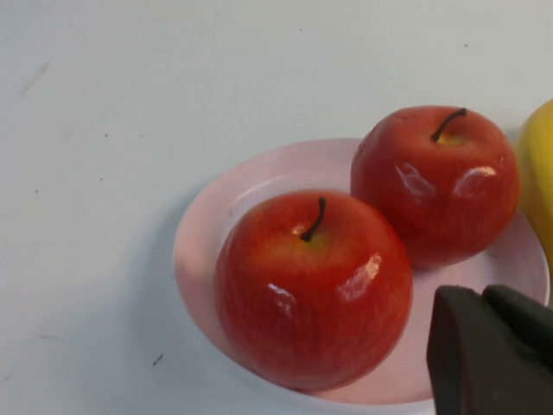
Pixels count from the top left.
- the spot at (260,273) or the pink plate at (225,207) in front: The spot at (260,273)
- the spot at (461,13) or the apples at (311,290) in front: The apples at (311,290)
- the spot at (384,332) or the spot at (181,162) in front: The spot at (384,332)
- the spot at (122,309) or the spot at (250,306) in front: The spot at (250,306)
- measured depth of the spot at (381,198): 0.244 metres
